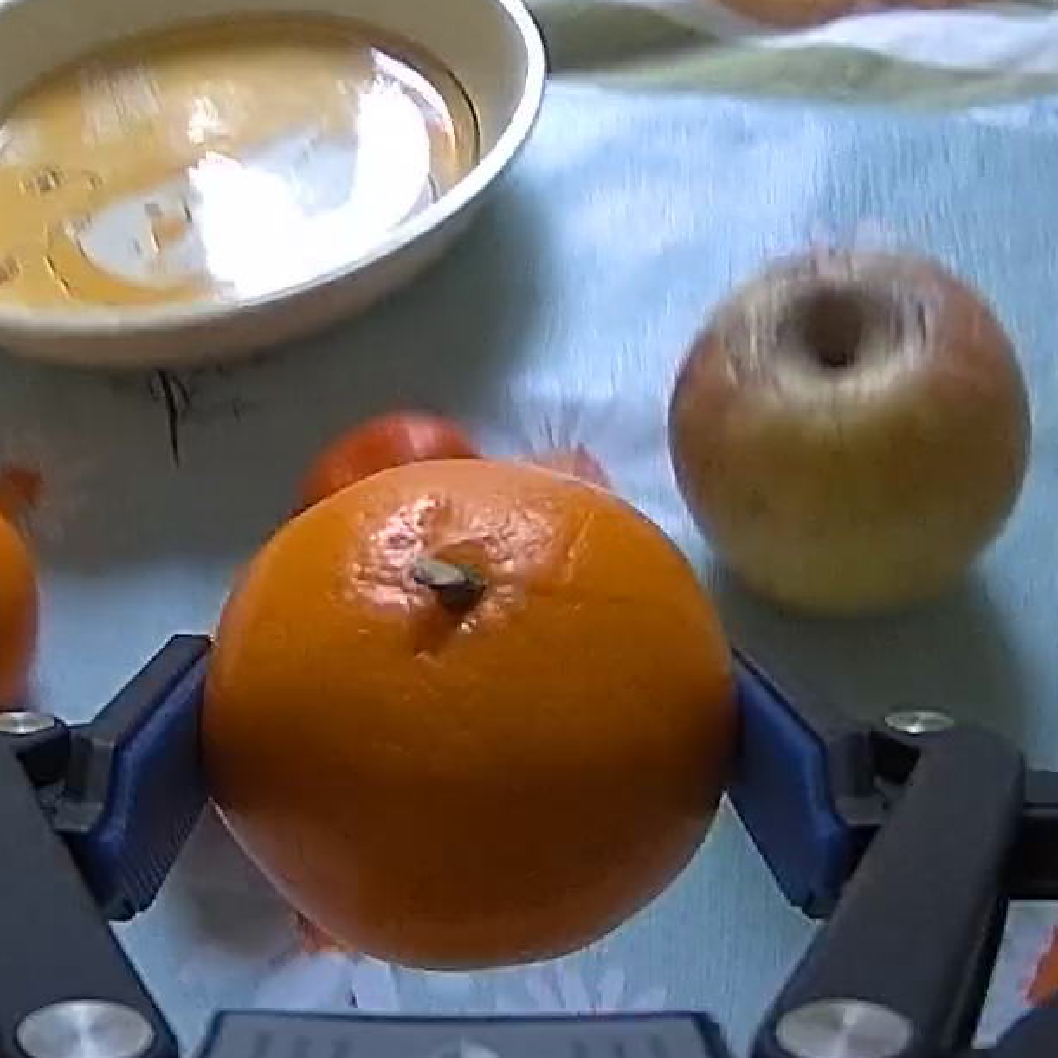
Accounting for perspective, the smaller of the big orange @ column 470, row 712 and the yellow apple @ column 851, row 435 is the big orange.
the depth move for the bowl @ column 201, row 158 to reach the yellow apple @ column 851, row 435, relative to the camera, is closer
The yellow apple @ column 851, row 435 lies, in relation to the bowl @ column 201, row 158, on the right side of it in the image.
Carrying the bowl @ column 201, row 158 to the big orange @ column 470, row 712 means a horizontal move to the right in the frame.
